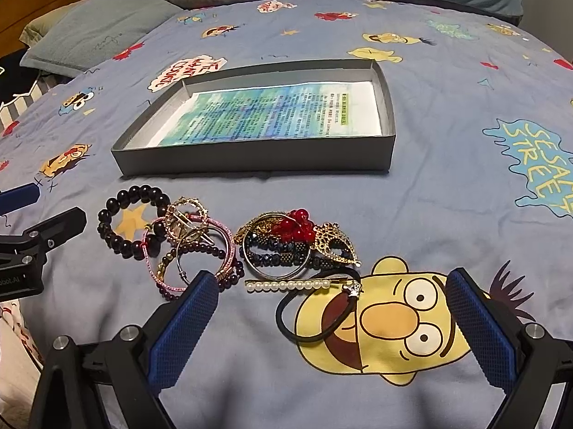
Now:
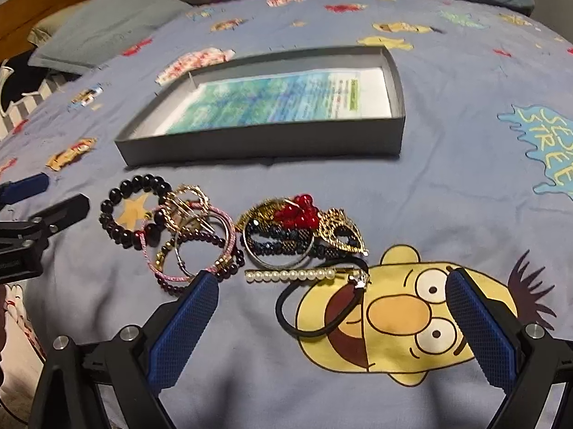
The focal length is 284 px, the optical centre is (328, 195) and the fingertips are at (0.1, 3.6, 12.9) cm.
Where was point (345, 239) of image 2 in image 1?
[339, 251]
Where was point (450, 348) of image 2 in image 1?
[437, 351]
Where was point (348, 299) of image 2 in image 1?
[342, 307]
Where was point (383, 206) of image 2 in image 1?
[374, 220]
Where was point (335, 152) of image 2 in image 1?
[328, 167]
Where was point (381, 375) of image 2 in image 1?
[374, 375]
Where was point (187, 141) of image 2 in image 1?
[184, 153]
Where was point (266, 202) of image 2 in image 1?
[263, 216]
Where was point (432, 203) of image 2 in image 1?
[420, 217]
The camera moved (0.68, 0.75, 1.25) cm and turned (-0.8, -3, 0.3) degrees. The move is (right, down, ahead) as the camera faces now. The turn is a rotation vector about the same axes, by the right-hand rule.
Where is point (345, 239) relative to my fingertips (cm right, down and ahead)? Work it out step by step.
Match in image 1: (339, 251)
Lens distortion: small
Corrected for the turn = (339, 251) rotated by (0.8, 3, -0.3) degrees = (354, 247)
Disparity in x = 354 - 345 = 9 px, too small to triangulate
Estimated depth ≈ 18.3 cm
Right of the camera = (x - centre x) * depth / focal length = (345 - 328) * 18.3 / 284 = 1.1 cm
Down from the camera = (y - centre y) * depth / focal length = (239 - 195) * 18.3 / 284 = 2.8 cm
Offset = (right, down, depth) - fingertips = (1.1, 2.8, 18.3) - (0.1, 3.6, 12.9) = (1.0, -0.8, 5.4) cm
Is that point where the fingertips would close? no
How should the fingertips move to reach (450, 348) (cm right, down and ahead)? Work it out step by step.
Match in image 1: (437, 351)
Lens distortion: too large to triangulate
Estimated depth ≈ 13.2 cm
Right of the camera ≈ 6.9 cm
Down from the camera ≈ 8.7 cm
Offset = (right, down, depth) - fingertips = (6.9, 8.7, 13.2) - (0.1, 3.6, 12.9) = (6.8, 5.1, 0.3) cm
Is that point where the fingertips would close? no
